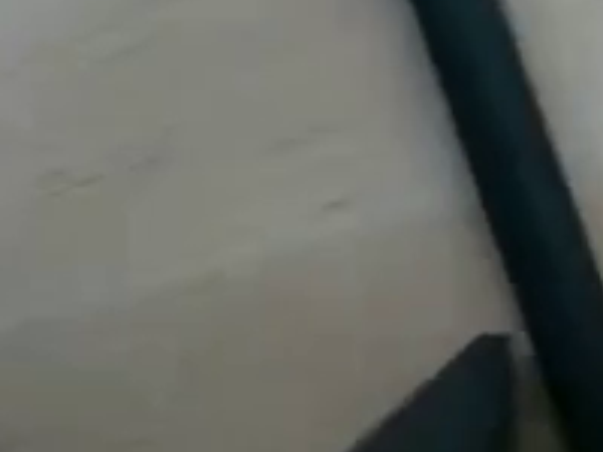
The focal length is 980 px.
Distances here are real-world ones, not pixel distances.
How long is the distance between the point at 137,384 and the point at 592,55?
0.061 metres

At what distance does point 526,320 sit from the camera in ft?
0.322

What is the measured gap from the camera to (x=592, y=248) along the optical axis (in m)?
0.097

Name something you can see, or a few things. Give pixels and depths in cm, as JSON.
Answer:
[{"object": "dark pen", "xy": [474, 64], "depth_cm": 9.6}]

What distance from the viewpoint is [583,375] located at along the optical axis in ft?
0.308

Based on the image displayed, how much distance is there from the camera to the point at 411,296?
0.102 meters

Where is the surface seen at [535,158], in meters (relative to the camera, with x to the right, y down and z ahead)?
(0.024, -0.007, 0.096)

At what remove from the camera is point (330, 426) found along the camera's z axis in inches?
4.17

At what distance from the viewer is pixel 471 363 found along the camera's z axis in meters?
0.095

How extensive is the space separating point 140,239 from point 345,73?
2.9 cm

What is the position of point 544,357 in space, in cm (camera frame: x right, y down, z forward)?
(2.5, 1.3, 9.6)

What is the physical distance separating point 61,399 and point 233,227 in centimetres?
2.8

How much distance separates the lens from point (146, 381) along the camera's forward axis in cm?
11.3

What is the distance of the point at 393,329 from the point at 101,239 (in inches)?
1.34

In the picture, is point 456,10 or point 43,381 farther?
point 43,381

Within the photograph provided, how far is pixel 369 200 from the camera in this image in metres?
0.104
